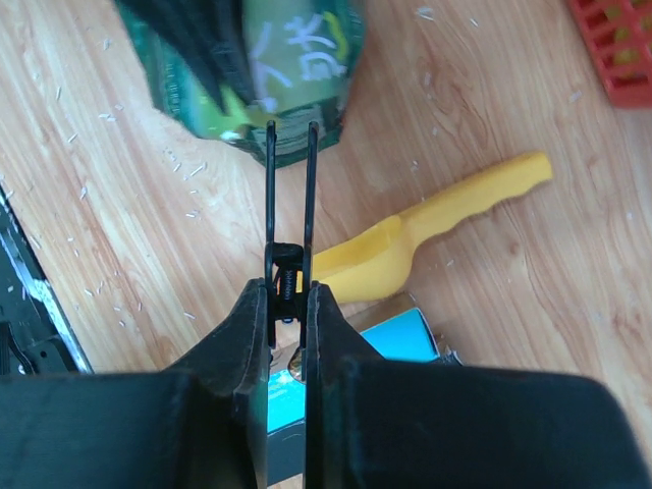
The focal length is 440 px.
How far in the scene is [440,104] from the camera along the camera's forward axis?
338mm

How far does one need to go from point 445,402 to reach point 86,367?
42.1 centimetres

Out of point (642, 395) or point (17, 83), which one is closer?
point (17, 83)

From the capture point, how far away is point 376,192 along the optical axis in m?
0.35

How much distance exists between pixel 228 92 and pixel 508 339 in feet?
1.00

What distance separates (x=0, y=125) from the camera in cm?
34.6

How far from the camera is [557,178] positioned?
1.127 feet

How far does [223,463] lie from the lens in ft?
0.19

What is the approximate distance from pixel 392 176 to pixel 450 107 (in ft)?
0.22

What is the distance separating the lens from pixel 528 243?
1.152 ft

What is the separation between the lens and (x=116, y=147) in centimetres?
34.7

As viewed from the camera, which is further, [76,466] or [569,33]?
[569,33]

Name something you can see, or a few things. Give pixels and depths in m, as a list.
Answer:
- bag (291, 61): 0.198 m
- black spring clip (288, 255): 0.139 m

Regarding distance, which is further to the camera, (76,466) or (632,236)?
(632,236)

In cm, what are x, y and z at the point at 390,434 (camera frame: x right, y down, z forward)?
(0.5, 1.5, 3.5)

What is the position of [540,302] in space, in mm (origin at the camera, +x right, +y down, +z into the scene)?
(167, 45, 357)

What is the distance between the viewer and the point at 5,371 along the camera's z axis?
36.4 centimetres

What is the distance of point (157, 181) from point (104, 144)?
0.06 m
